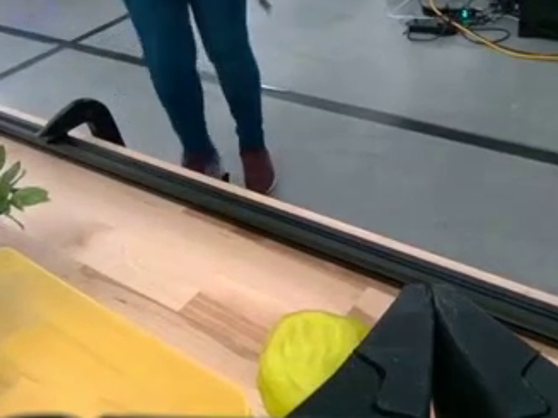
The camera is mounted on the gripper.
Comparing the surface at (393, 178) with the surface at (296, 101), the nearer to the camera is the surface at (393, 178).
Looking through the camera, the surface at (437, 157) is about 193 cm away.
The surface at (557, 108) and the surface at (393, 178) sit about 77 cm from each other.
The surface at (222, 239) sits 50 cm from the camera.
Seen from the camera, the surface at (99, 92) lies at a depth of 281 cm.
From the lens, the surface at (557, 108) is about 204 cm away.
